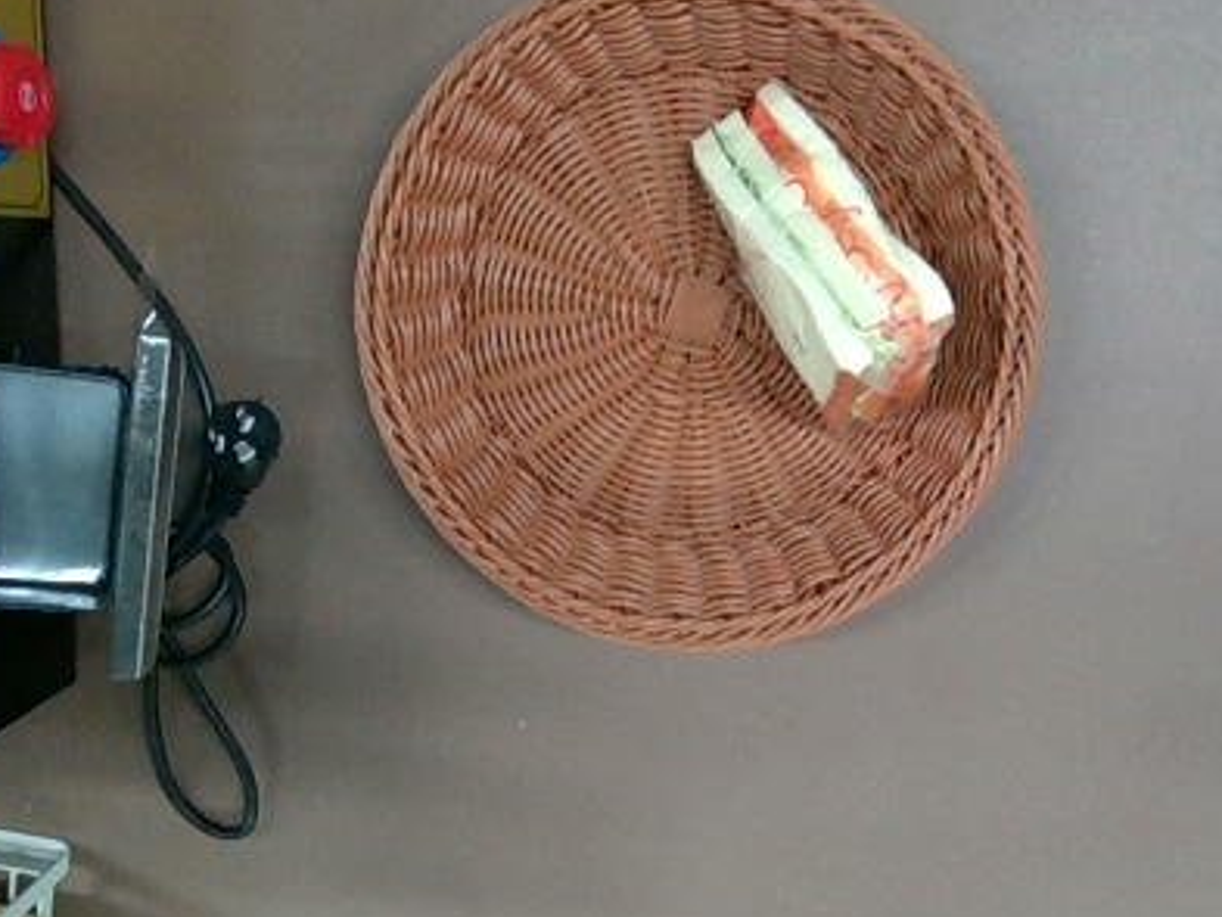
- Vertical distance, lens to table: 57.0 centimetres
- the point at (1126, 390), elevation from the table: 0.0 centimetres
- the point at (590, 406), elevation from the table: 1.7 centimetres
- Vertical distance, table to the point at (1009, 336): 5.6 centimetres
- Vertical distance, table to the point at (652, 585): 3.7 centimetres
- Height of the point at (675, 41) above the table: 2.9 centimetres
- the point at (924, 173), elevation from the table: 2.8 centimetres
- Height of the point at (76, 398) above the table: 7.1 centimetres
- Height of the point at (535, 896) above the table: 0.0 centimetres
